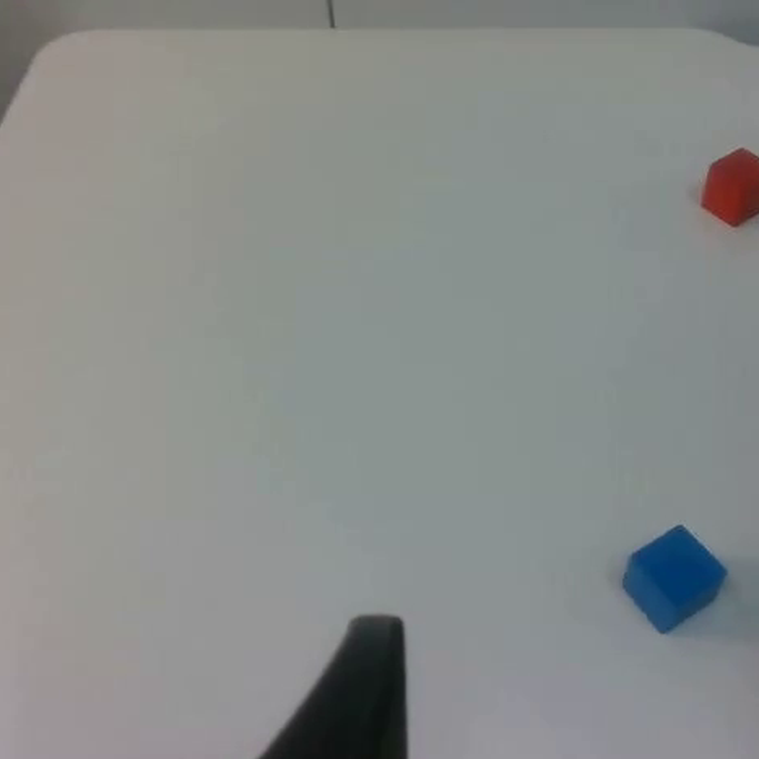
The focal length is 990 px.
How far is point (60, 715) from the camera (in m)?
0.407
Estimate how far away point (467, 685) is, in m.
0.413
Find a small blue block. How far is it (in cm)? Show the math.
Location: (673, 576)
Opposite edges: (638, 605), (707, 549)
Apparent size = √((707 − 638)² + (605 − 549)²) = 89 px
Physical size ≈ 3.8 cm
Distance = focal length × physical size ÷ apparent size = 990 × 3.8 ÷ 89 = 42.3 cm
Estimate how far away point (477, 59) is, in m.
0.709
